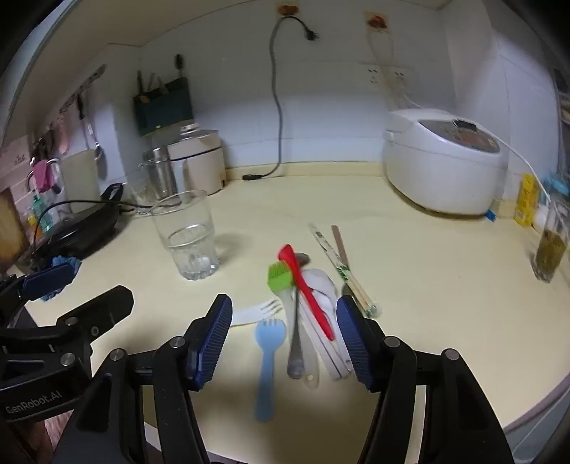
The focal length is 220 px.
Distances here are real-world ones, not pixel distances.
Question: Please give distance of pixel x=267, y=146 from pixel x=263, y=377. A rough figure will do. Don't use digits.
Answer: six hundred sixty-one millimetres

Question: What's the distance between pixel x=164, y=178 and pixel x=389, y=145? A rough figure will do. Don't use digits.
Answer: six hundred twenty-one millimetres

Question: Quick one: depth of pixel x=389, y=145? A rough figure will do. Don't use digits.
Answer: four hundred thirty-one millimetres

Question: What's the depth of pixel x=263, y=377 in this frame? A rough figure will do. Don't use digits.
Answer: one hundred fifty-four millimetres

